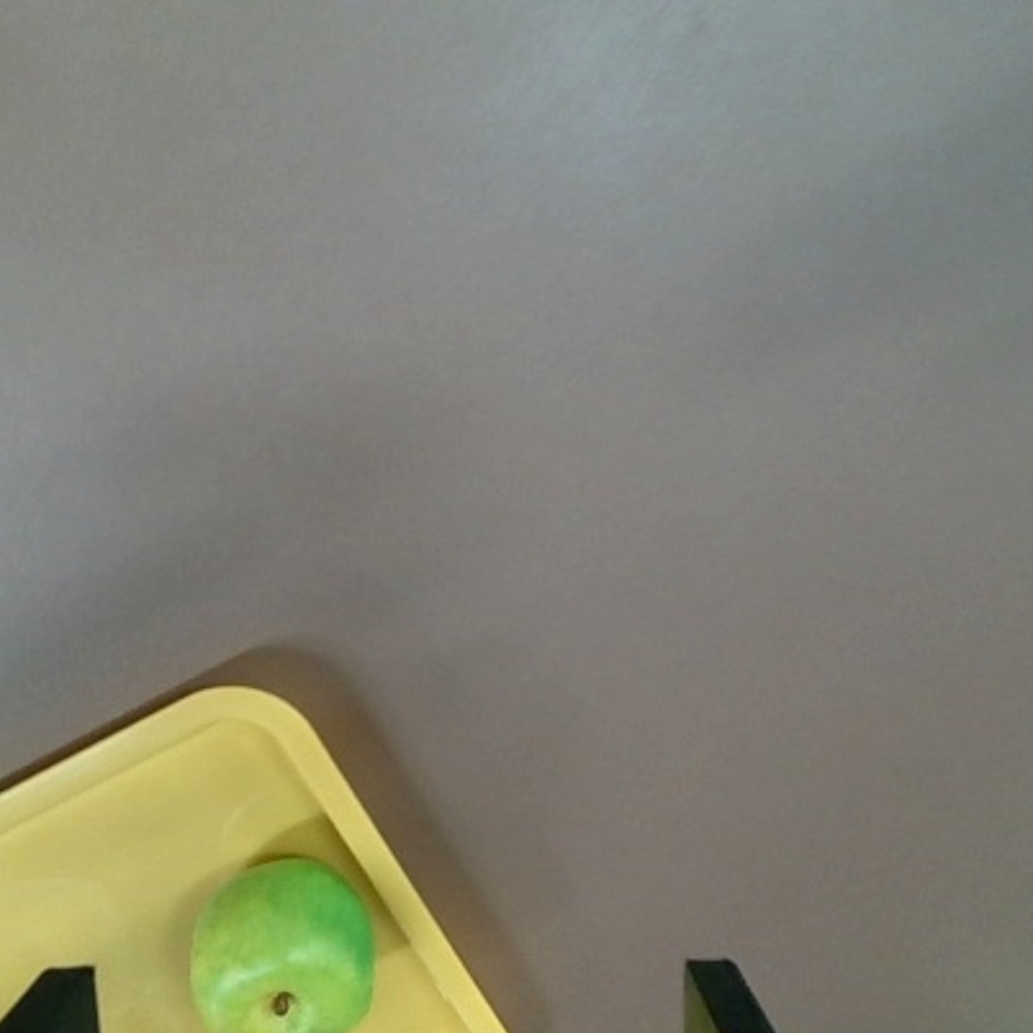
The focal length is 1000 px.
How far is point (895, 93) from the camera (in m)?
0.365
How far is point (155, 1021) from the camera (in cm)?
48.5
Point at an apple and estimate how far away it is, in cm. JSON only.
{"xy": [283, 936], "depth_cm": 39.8}
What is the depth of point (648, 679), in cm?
44.1
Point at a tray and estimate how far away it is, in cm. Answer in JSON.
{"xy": [96, 862], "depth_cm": 45.2}
